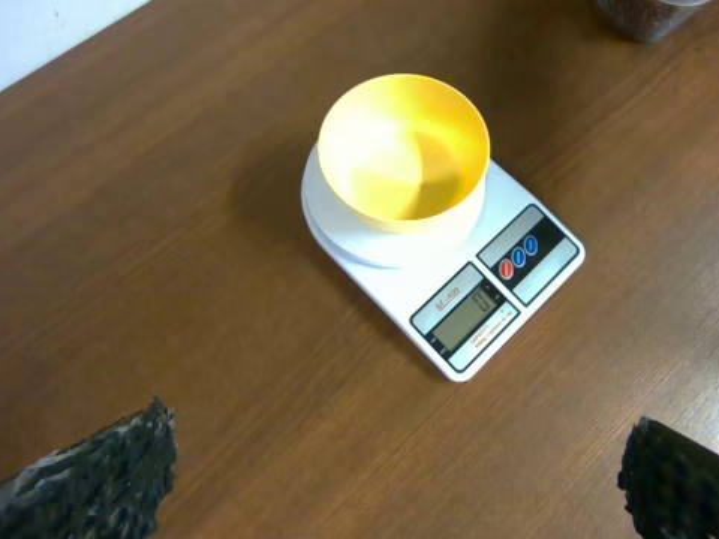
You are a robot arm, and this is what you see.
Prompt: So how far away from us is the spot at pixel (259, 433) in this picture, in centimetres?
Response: Around 36.5 cm

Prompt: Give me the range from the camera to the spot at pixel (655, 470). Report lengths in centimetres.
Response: Around 8.4 cm

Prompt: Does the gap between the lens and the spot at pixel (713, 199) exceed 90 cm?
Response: Nope

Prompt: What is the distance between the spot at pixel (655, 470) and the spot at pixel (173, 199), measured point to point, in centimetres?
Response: Around 42.4 cm

